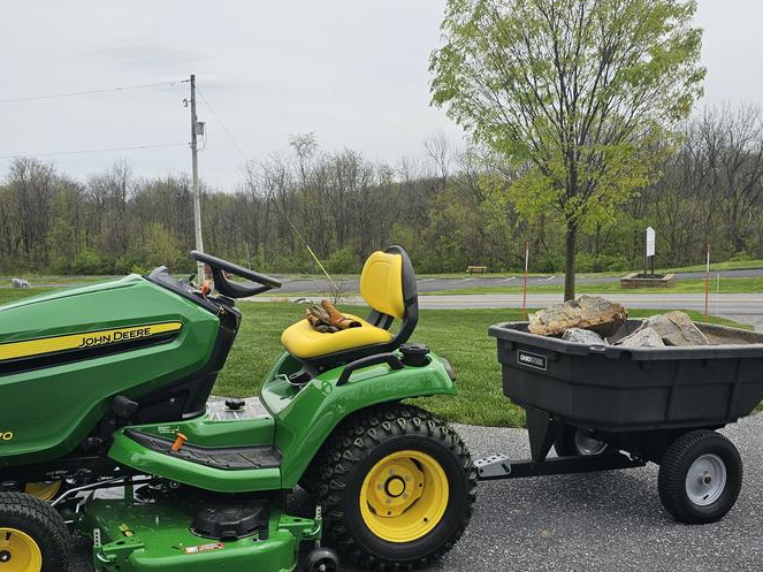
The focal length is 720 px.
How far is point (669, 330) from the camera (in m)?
4.03
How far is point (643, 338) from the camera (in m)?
3.86
